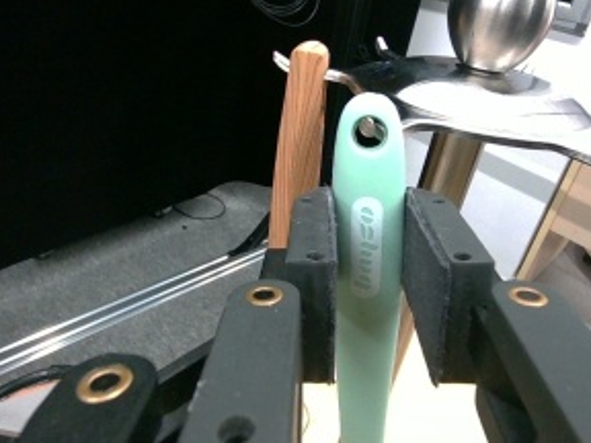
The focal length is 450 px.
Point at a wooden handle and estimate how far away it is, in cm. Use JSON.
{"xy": [302, 126], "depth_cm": 16.7}
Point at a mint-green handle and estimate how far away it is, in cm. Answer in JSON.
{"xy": [368, 167], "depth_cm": 10.0}
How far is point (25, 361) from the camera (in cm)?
111.0
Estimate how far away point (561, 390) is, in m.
0.050
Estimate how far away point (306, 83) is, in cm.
15.9
